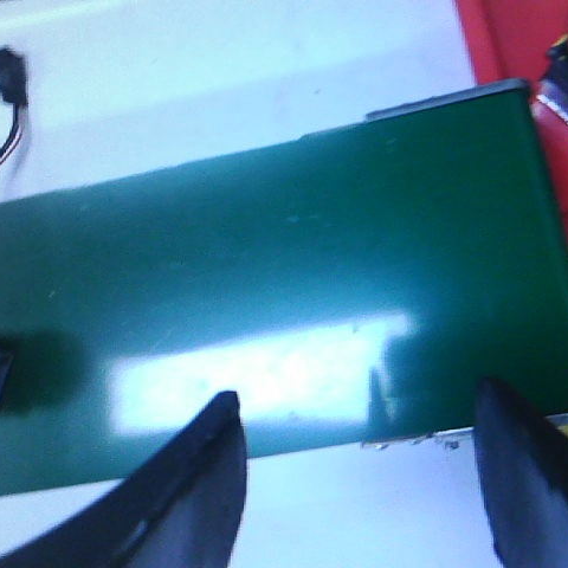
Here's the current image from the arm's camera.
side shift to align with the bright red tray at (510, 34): 8.9 centimeters right
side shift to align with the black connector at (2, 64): 22.8 centimeters left
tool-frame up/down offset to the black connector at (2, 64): 6.2 centimeters up
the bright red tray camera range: 34.9 centimeters
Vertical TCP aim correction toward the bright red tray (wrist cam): up
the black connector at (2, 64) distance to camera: 37.5 centimeters
